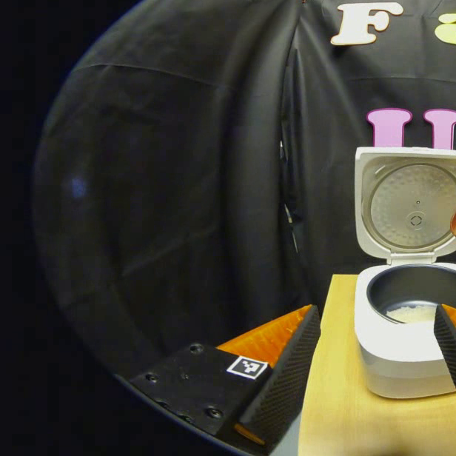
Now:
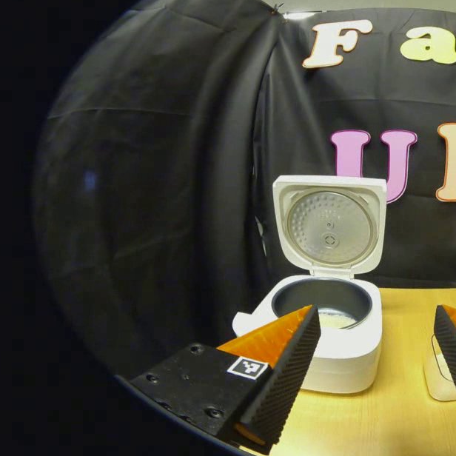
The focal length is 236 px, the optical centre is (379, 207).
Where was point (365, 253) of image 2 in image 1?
[450, 233]
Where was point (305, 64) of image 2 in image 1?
[333, 41]
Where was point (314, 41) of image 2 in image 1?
[341, 20]
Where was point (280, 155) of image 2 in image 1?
[316, 134]
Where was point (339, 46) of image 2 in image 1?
[370, 25]
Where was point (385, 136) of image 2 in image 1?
[428, 115]
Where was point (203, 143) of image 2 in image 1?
[228, 120]
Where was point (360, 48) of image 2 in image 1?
[393, 29]
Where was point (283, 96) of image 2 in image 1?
[313, 72]
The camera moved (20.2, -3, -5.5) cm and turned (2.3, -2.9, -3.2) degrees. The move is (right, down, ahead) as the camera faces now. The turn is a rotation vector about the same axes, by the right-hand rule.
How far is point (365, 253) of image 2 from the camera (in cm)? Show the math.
In image 1: (450, 233)
Lens distortion: too large to triangulate
Depth ≈ 51.6 cm
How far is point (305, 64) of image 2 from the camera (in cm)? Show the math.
In image 1: (333, 41)
Lens distortion: too large to triangulate
Depth ≈ 76.6 cm
